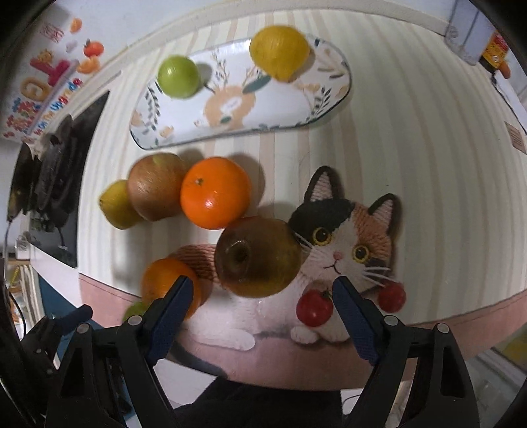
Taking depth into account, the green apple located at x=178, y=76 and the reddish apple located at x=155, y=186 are 5.5 inches apart.
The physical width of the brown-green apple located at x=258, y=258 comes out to 2.4 inches.
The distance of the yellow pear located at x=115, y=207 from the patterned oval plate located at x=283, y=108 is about 8.1 inches.
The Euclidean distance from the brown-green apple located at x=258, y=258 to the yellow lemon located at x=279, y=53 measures 7.3 inches.
